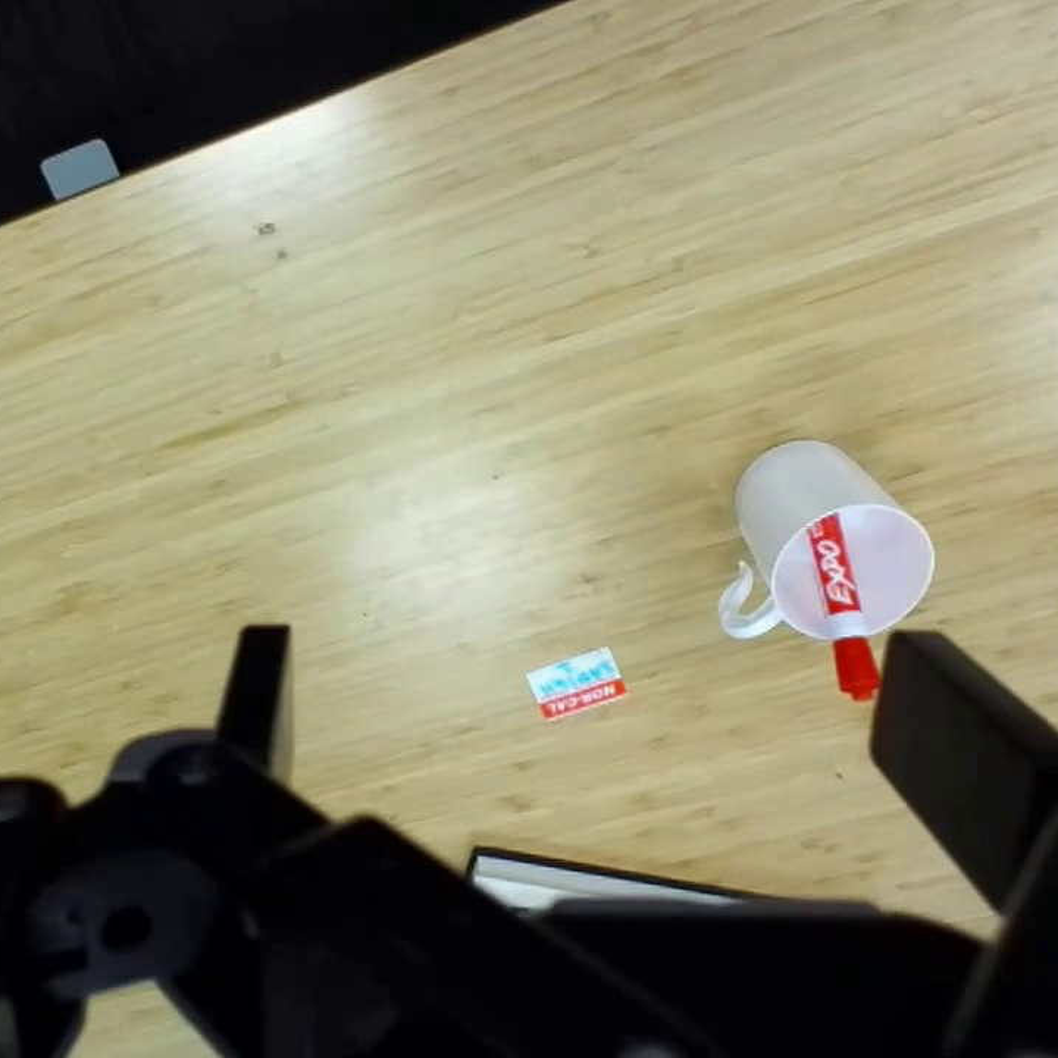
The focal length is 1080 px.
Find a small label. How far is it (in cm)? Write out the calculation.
Position in the image: (575, 685)
Edges: (535, 698), (619, 670)
Span in pixels = √((619 - 535)² + (698 - 670)²) = 89 px
Physical span ≈ 5.2 cm
Depth = focal length · physical span / span in pixels = 1080 · 5.2 / 89 = 63.1 cm
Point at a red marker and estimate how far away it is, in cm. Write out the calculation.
Position in the image: (855, 670)
Edges: (818, 519), (864, 701)
Span in pixels = √((864 - 818)² + (701 - 519)²) = 188 px
Physical span ≈ 8.8 cm
Depth = focal length · physical span / span in pixels = 1080 · 8.8 / 188 = 50.6 cm
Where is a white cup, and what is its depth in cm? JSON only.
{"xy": [804, 482], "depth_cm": 52.2}
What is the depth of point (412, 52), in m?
1.23
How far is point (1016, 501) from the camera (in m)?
0.57
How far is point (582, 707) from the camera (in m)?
0.65
